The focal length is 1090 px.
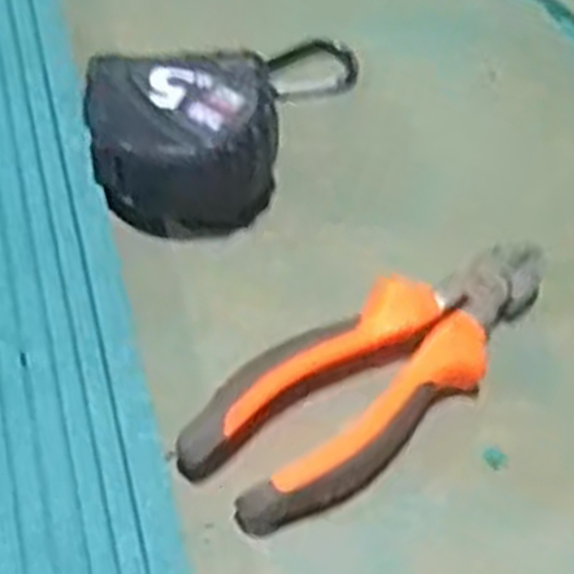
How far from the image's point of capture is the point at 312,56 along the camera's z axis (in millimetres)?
479

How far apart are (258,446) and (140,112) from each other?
5.13 inches

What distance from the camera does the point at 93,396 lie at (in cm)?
36.0

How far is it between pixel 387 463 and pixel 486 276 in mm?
81

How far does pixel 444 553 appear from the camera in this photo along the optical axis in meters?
0.359

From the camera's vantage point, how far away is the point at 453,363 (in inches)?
14.87

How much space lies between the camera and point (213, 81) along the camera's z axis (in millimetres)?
411

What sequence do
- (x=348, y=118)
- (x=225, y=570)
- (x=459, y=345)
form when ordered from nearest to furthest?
(x=225, y=570), (x=459, y=345), (x=348, y=118)

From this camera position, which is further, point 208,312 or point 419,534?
point 208,312

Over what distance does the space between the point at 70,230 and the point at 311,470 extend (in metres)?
0.132

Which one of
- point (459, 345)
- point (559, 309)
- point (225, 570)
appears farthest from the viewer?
point (559, 309)

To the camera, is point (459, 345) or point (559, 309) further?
point (559, 309)

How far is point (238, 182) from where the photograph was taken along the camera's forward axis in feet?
1.326

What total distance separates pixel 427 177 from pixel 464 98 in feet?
0.173

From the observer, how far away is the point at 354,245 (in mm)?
429

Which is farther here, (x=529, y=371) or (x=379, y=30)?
(x=379, y=30)

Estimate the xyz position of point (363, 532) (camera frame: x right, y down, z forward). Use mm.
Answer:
(25, 81, 359)

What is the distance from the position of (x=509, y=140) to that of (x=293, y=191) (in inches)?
4.09

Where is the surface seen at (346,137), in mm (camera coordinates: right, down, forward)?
(25, -63, 466)

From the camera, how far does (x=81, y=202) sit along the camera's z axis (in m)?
0.412

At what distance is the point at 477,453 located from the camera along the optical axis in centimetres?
38.2

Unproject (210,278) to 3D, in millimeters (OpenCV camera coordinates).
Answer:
(-29, -3, 409)

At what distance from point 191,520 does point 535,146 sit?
0.234 metres
